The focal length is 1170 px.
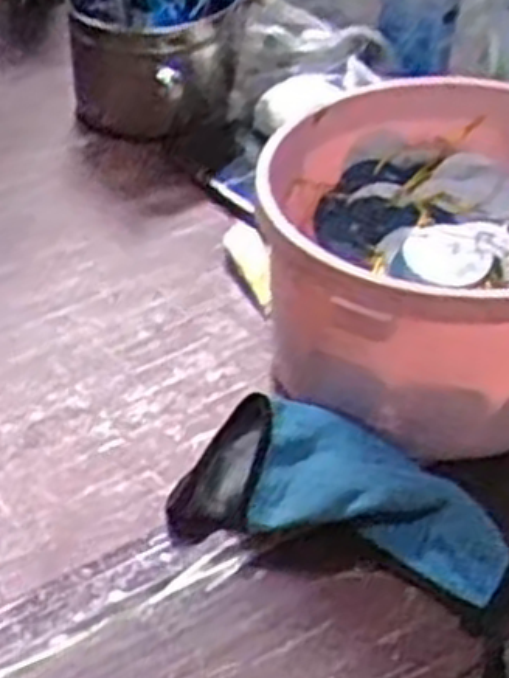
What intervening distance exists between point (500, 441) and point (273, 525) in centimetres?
14.4

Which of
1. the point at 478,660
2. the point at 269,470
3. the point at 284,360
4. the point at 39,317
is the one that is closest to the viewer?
the point at 478,660

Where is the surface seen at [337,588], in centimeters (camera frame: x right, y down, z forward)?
(4.5, 13.3, 61.8)

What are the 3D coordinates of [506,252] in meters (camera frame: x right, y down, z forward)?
(0.151, -0.051, 0.733)

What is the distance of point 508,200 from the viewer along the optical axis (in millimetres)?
768

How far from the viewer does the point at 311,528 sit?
63.4cm

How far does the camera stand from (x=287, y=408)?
26.63 inches

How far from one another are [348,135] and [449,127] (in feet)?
0.22

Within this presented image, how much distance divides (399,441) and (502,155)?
20.4 cm

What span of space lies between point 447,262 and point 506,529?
0.574 feet

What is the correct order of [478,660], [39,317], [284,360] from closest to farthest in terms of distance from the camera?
[478,660] → [284,360] → [39,317]

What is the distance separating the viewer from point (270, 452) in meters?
0.66

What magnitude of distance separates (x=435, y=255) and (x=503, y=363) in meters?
0.12

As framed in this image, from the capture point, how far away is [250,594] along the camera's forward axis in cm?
61.5

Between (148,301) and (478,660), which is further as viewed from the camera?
(148,301)

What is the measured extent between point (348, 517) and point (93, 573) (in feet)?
0.47

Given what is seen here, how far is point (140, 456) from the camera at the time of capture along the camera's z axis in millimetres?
692

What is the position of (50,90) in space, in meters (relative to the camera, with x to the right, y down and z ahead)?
(-0.178, -0.213, 1.046)

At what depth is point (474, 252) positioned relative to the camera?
730 mm

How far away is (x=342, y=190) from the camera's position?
74.8 centimetres

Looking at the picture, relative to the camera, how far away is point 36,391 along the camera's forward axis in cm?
73.9

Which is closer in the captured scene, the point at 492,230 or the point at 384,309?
the point at 384,309

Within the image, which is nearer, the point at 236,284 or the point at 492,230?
the point at 492,230
